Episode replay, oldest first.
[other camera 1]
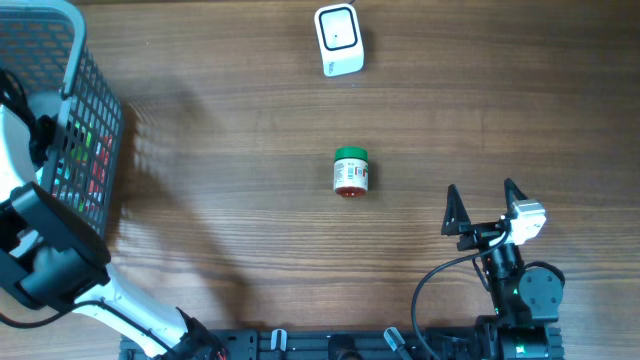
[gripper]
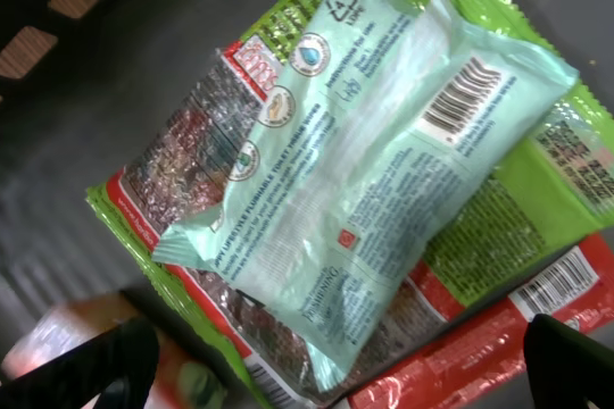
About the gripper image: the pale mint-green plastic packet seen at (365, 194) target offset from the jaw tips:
right by 0.008 m, then up by 0.026 m, then forward by 0.031 m
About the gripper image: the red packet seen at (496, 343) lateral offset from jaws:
right by 0.063 m
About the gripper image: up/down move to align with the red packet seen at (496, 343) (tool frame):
down by 0.043 m
